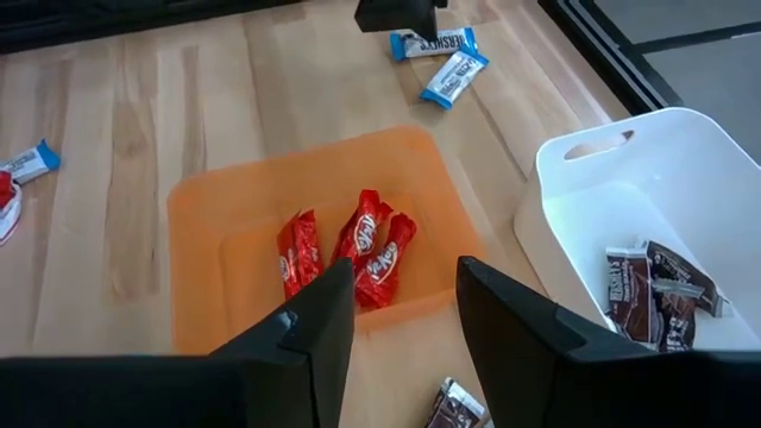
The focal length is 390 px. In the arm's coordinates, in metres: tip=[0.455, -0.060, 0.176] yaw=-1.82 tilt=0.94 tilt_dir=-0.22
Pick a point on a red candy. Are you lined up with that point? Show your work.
Red candy: pixel (302, 268)
Going straight down, the gripper lands at: (404, 383)
Gap right in the image ≈ -0.071 m
Gap up in the image ≈ 0.071 m
Image right, in the arm's axes = (cos(yaw), sin(yaw)) = (cos(-1.82), sin(-1.82)) = (-0.247, -0.969)
Image up, in the arm's axes = (-sin(yaw), cos(yaw)) = (0.969, -0.247)
Move = gap right · image right + gap up · image up = -0.071 · (-0.247, -0.969) + 0.071 · (0.969, -0.247) = (0.086, 0.051) m
Target = tip + move = (0.455, -0.060) + (0.086, 0.051) = (0.541, -0.009) m
Length of the move = √(0.086² + 0.051²) = 0.100 m
Lined up (within 0.02 m)? 0.100 ≥ 0.02, so no
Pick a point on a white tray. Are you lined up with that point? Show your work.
White tray: pixel (664, 189)
Going straight down, the gripper lands at: (404, 383)
Gap right in the image ≈ 0.213 m
Gap up in the image ≈ 0.140 m
Image right, in the arm's axes = (cos(yaw), sin(yaw)) = (cos(-1.82), sin(-1.82)) = (-0.247, -0.969)
Image up, in the arm's axes = (-sin(yaw), cos(yaw)) = (0.969, -0.247)
Move = gap right · image right + gap up · image up = 0.213 · (-0.247, -0.969) + 0.140 · (0.969, -0.247) = (0.083, -0.241) m
Target = tip + move = (0.455, -0.060) + (0.083, -0.241) = (0.538, -0.301) m
Length of the move = √(0.083² + (-0.241)²) = 0.255 m
Lined up (within 0.02 m)? 0.255 ≥ 0.02, so no
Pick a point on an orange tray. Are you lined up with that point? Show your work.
Orange tray: pixel (233, 203)
Going straight down, the gripper lands at: (404, 383)
Gap right in the image ≈ -0.124 m
Gap up in the image ≈ 0.116 m
Image right, in the arm's axes = (cos(yaw), sin(yaw)) = (cos(-1.82), sin(-1.82)) = (-0.247, -0.969)
Image up, in the arm's axes = (-sin(yaw), cos(yaw)) = (0.969, -0.247)
Move = gap right · image right + gap up · image up = -0.124 · (-0.247, -0.969) + 0.116 · (0.969, -0.247) = (0.143, 0.092) m
Target = tip + move = (0.455, -0.060) + (0.143, 0.092) = (0.598, 0.032) m
Length of the move = √(0.143² + 0.092²) = 0.170 m
Lined up (within 0.02 m)? 0.170 ≥ 0.02, so no
